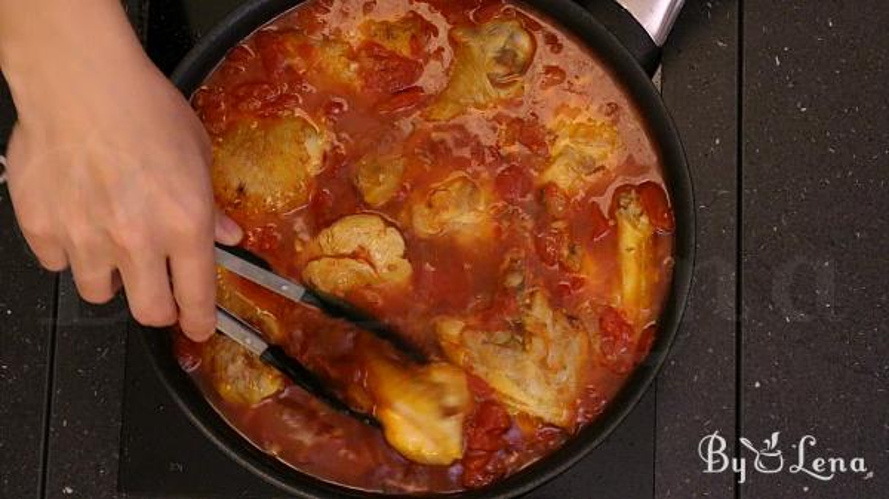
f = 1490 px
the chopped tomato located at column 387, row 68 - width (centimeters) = 2.2
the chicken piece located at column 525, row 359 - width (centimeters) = 5.8
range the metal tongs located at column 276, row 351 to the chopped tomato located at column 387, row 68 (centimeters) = 15.8
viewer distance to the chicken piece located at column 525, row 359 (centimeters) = 75.9
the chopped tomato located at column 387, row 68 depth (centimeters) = 77.8
